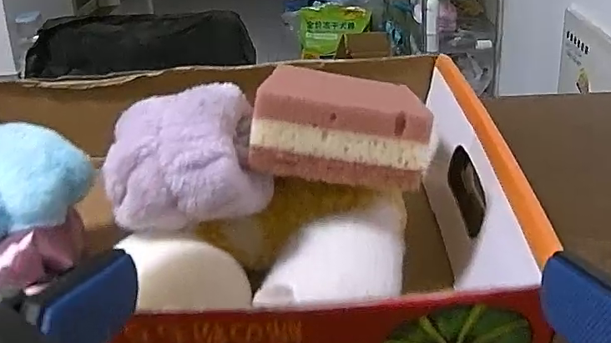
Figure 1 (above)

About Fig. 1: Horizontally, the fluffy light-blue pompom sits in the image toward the left.
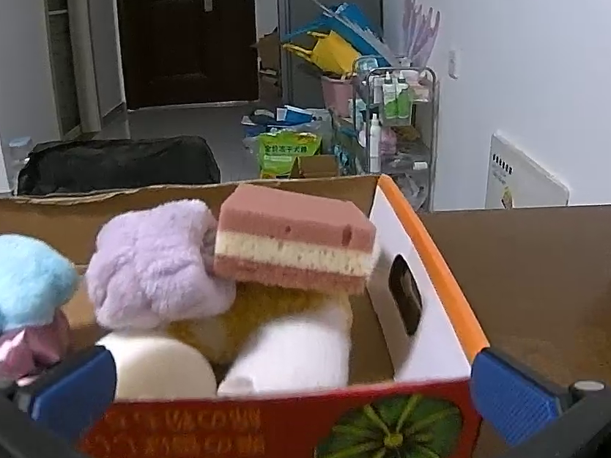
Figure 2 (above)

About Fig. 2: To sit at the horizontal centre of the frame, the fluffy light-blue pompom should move right.
